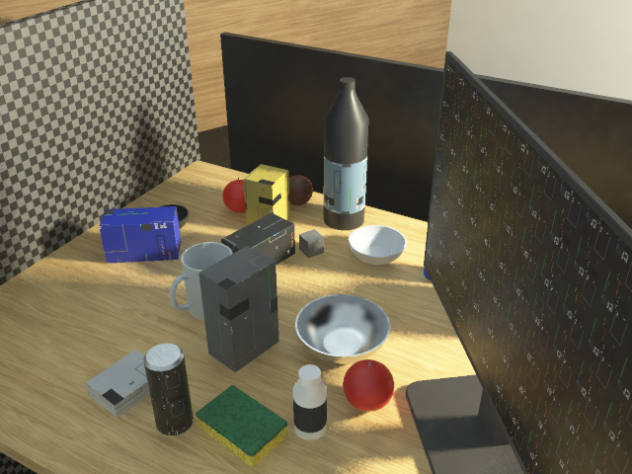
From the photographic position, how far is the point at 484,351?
2.893 ft

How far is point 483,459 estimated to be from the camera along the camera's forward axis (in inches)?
35.22

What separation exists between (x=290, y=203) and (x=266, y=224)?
0.709 feet

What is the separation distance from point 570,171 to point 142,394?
68.6 centimetres

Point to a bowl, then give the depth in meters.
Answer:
(377, 244), 1.338 meters

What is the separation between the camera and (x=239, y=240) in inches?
48.65

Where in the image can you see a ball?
(299, 190)

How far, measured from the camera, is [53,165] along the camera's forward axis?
4.176 feet

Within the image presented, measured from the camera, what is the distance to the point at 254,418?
93.3 centimetres

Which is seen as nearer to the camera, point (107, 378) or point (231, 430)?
point (231, 430)

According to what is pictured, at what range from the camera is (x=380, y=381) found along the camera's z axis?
0.944 m

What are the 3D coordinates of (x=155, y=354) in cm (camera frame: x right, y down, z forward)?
(-21.5, 15.7, 88.9)

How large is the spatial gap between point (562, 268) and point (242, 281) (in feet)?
1.566

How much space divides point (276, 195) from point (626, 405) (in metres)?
0.887

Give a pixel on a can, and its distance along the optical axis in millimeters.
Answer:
(169, 389), 888 millimeters

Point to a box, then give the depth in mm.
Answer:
(140, 234), 1267 mm

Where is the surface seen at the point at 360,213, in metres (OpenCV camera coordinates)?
(0.094, -0.049, 1.391)

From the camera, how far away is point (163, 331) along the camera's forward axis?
1129 mm

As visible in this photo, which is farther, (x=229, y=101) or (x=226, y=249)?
(x=229, y=101)

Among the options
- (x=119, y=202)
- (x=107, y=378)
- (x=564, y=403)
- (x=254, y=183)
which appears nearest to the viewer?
(x=564, y=403)

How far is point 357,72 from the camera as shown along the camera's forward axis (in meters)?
1.513
